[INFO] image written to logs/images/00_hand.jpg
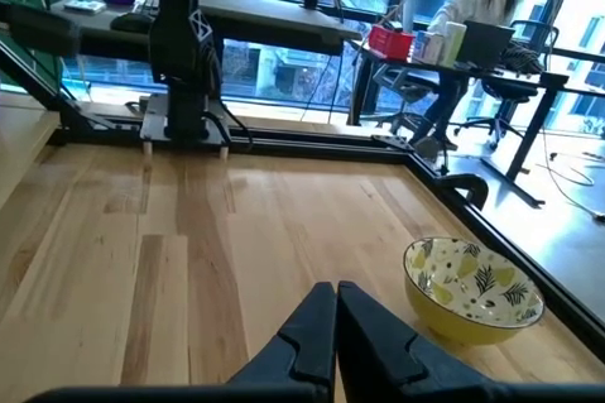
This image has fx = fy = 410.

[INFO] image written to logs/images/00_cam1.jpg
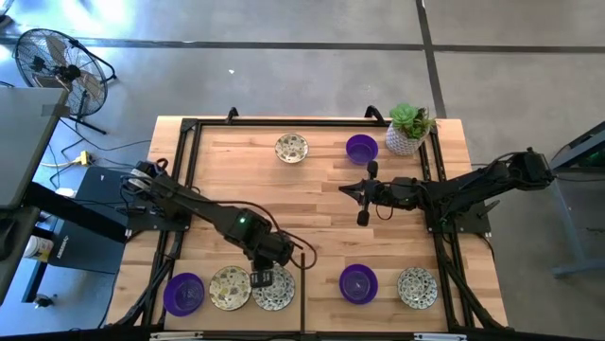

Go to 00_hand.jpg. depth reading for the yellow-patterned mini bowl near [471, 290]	40 centimeters
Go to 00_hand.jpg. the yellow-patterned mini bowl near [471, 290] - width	12 centimeters
